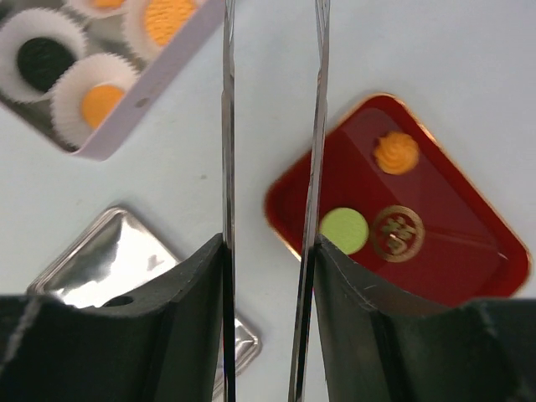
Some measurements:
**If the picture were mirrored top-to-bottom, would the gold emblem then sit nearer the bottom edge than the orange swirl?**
No.

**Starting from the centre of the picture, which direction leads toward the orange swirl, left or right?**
Right.

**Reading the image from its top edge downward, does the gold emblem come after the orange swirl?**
Yes.

